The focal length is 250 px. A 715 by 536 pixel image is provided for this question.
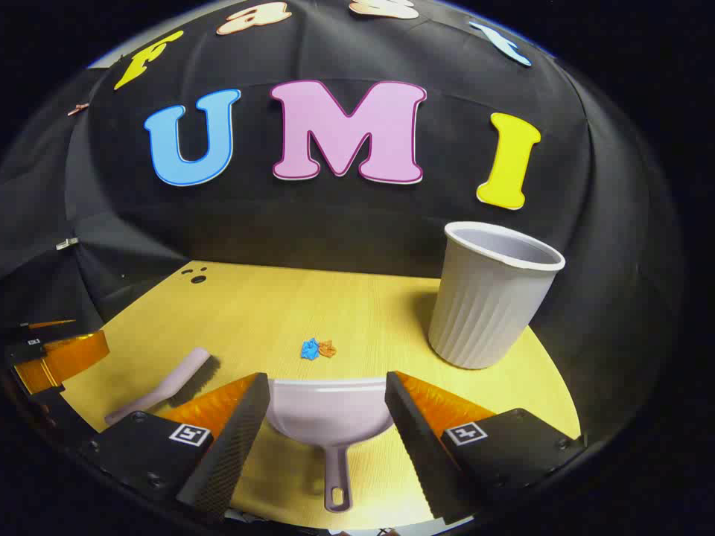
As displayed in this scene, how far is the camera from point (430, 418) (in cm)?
8.3

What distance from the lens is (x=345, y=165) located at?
1.589 feet

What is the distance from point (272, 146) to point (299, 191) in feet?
0.475

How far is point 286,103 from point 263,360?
0.598 metres

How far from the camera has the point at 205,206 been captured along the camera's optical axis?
1.774 feet

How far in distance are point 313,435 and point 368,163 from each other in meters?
0.573

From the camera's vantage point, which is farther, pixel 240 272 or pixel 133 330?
pixel 240 272

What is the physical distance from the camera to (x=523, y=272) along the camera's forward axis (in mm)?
253

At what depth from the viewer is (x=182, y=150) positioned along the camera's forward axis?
0.426 metres

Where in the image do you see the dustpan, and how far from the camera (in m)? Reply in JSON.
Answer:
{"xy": [328, 413], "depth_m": 0.276}

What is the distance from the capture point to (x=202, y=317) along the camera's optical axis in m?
0.455

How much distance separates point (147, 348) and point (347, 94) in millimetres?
743

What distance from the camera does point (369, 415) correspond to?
277 mm

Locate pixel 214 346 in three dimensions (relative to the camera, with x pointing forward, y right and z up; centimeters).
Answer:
(37.9, -27.5, -17.5)

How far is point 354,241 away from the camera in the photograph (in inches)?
24.02

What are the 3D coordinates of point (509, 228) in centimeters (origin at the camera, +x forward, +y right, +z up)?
(55.7, 42.4, 12.5)

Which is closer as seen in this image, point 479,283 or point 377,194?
point 479,283

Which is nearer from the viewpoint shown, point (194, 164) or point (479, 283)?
point (479, 283)
